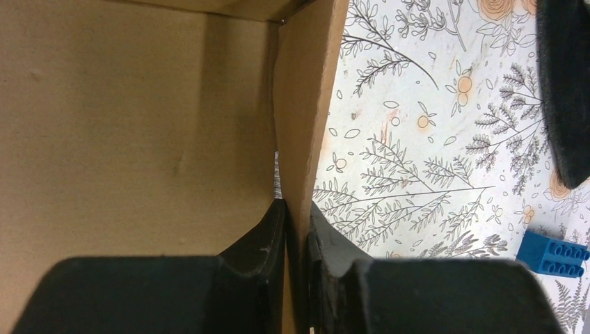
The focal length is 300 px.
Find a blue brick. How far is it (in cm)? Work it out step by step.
Position in the image: (554, 257)
Edge pixels: (548, 274), (557, 240)
Span in the image = √((557 - 548)² + (274 - 240)²) = 35 px
Actual span ≈ 3.0 cm
Depth = focal length · actual span / span in the image = 300 · 3.0 / 35 = 25.7 cm
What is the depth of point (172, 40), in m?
0.134
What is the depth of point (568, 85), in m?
0.236
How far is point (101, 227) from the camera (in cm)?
14.2
